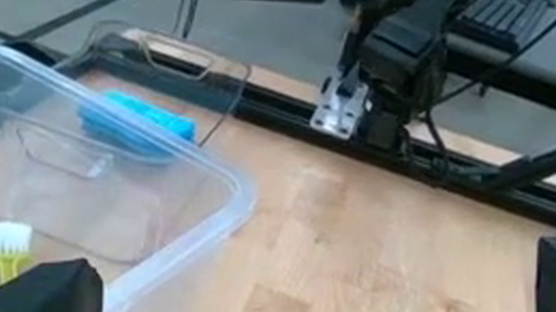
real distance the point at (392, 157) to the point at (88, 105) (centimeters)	43.6
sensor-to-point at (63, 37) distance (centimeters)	303.0
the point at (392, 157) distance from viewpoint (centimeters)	80.9
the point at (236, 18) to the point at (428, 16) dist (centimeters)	294.1
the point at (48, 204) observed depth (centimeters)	52.3
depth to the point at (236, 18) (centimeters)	362.6
